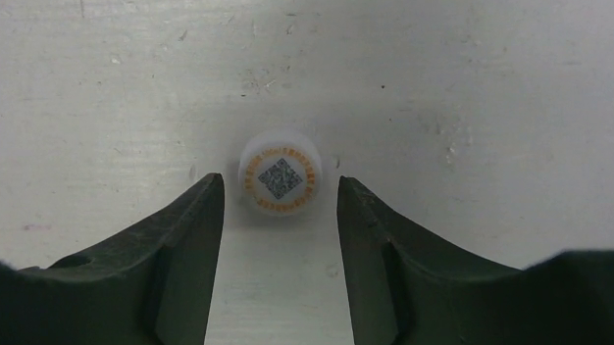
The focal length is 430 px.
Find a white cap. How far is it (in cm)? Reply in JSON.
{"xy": [281, 169], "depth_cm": 14.9}
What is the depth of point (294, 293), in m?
0.176
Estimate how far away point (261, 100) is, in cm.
15.4
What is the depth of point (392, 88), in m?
0.153
